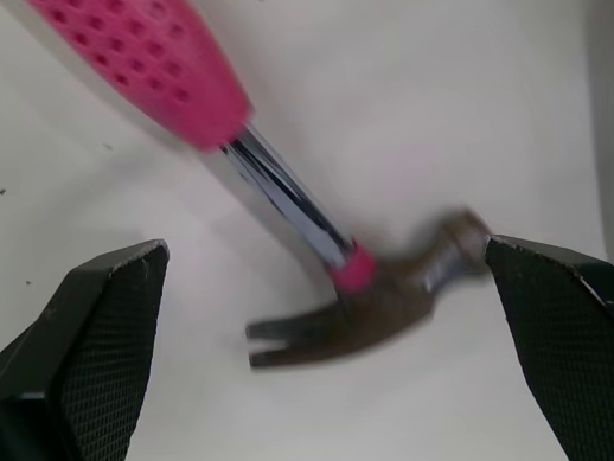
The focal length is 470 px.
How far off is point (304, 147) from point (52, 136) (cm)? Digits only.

5.6

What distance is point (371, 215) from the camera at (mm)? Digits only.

122

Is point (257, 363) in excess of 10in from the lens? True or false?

false

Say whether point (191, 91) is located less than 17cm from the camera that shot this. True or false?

true

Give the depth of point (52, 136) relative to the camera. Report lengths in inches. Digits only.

3.8

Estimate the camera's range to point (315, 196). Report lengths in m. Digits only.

0.116

